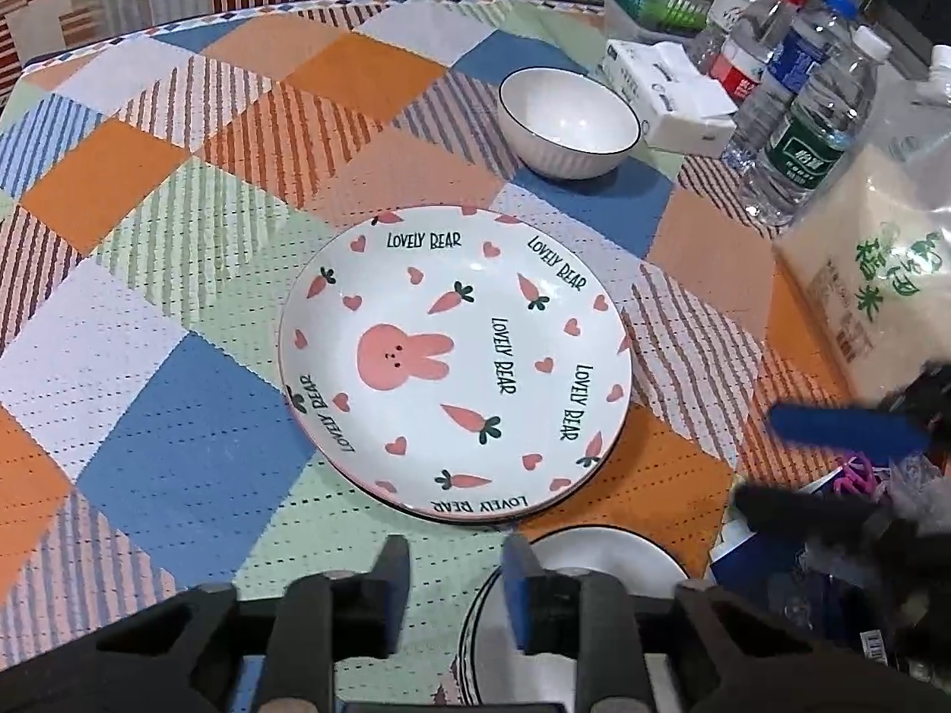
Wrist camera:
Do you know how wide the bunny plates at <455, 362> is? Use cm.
19.8 cm

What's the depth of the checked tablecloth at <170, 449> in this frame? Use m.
0.307 m

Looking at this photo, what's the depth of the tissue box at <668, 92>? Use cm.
45.2 cm

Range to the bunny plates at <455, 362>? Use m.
0.332 m

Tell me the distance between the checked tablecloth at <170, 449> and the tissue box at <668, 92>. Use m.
0.519 m

